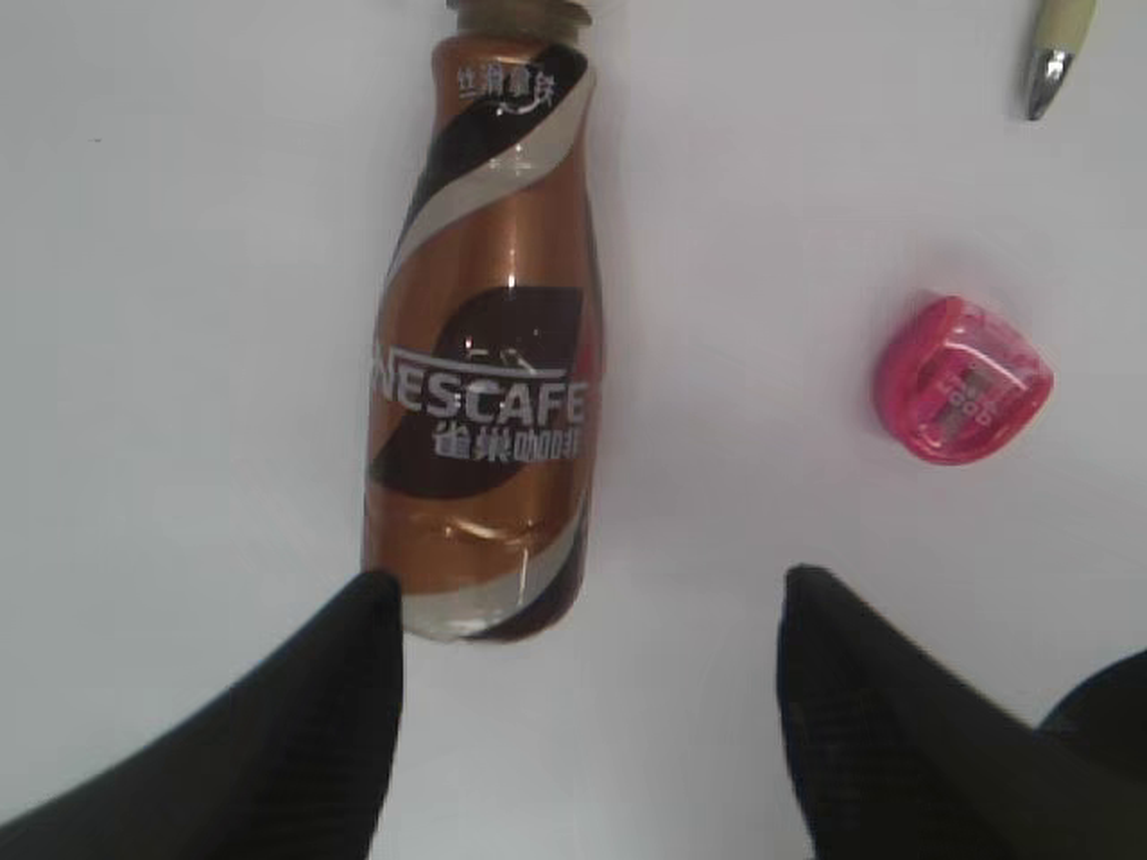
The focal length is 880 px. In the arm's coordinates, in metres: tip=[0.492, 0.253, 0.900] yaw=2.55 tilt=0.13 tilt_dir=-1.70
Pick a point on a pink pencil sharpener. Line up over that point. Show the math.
Pink pencil sharpener: pixel (961, 380)
Where the gripper would land: (612, 397)
Error right in the image ≈ 0.090 m
Error up in the image ≈ 0.010 m
Image right, in the arm's axes = (cos(yaw), sin(yaw)) = (cos(2.55), sin(2.55)) = (-0.830, 0.558)
Image up, in the arm's axes = (-sin(yaw), cos(yaw)) = (-0.558, -0.830)
Move = error right · image right + error up · image up = 0.090 · (-0.830, 0.558) + 0.010 · (-0.558, -0.830) = (-0.080, 0.042) m
New position = tip + move = (0.492, 0.253) + (-0.080, 0.042) = (0.412, 0.295) m
Distance to move = √((-0.080)² + 0.042²) = 0.090 m
Lined up to begin with (within 0.02 m)? 0.090 ≥ 0.02, so no
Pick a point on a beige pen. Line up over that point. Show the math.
Beige pen: pixel (1069, 27)
Where the gripper would land: (612, 397)
Error right in the image ≈ 0.109 m
Error up in the image ≈ 0.096 m
Image right, in the arm's axes = (cos(yaw), sin(yaw)) = (cos(2.55), sin(2.55)) = (-0.830, 0.558)
Image up, in the arm's axes = (-sin(yaw), cos(yaw)) = (-0.558, -0.830)
Move = error right · image right + error up · image up = 0.109 · (-0.830, 0.558) + 0.096 · (-0.558, -0.830) = (-0.144, -0.019) m
New position = tip + move = (0.492, 0.253) + (-0.144, -0.019) = (0.348, 0.234) m
Distance to move = √((-0.144)² + (-0.019)²) = 0.145 m
Lined up to begin with (within 0.02 m)? 0.145 ≥ 0.02, so no
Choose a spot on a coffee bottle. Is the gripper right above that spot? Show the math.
Coffee bottle: pixel (488, 332)
Where the gripper would land: (612, 397)
Error right in the image ≈ -0.025 m
Error up in the image ≈ 0.029 m
Image right, in the arm's axes = (cos(yaw), sin(yaw)) = (cos(2.55), sin(2.55)) = (-0.830, 0.558)
Image up, in the arm's axes = (-sin(yaw), cos(yaw)) = (-0.558, -0.830)
Move = error right · image right + error up · image up = -0.025 · (-0.830, 0.558) + 0.029 · (-0.558, -0.830) = (0.005, -0.038) m
New position = tip + move = (0.492, 0.253) + (0.005, -0.038) = (0.497, 0.215) m
Distance to move = √(0.005² + (-0.038)²) = 0.038 m
Lined up (within 0.02 m)? 0.038 ≥ 0.02, so no
